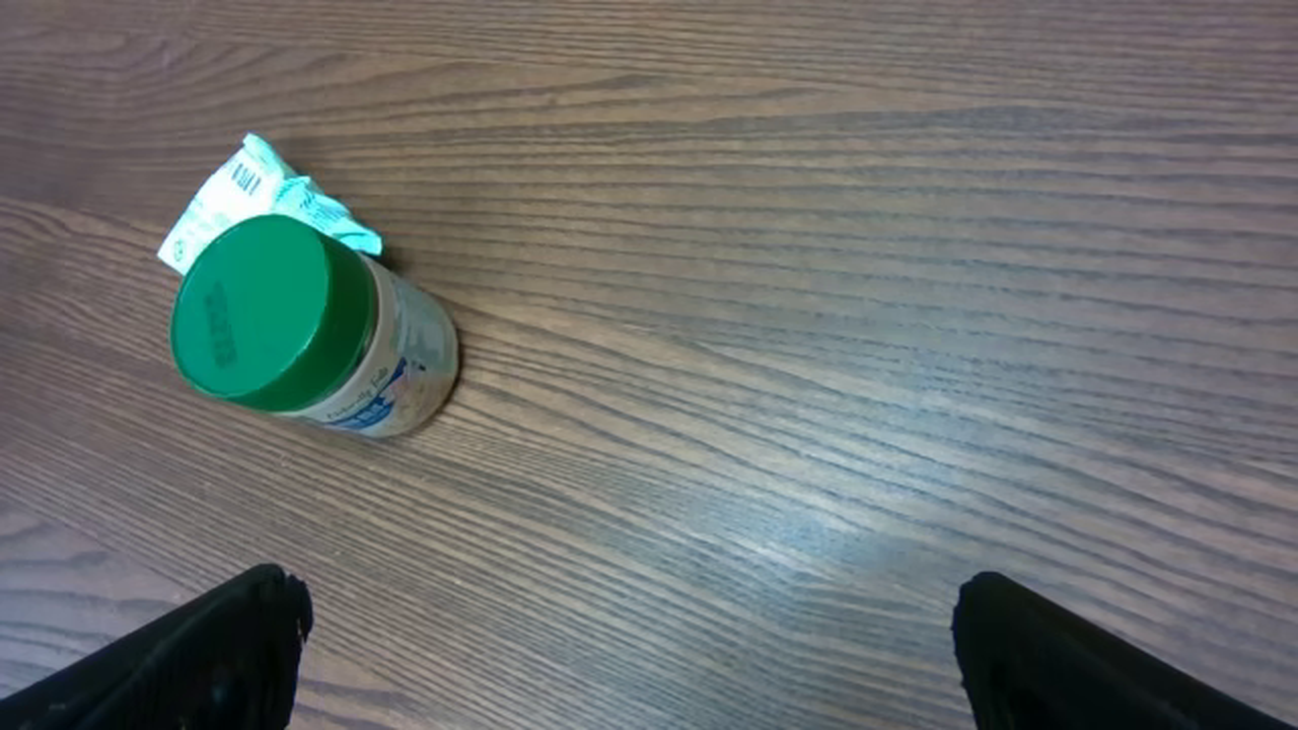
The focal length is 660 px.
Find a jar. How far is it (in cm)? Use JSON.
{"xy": [313, 341], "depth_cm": 21.0}
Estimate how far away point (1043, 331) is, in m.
0.23
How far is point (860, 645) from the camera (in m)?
0.22
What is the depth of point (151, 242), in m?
0.36
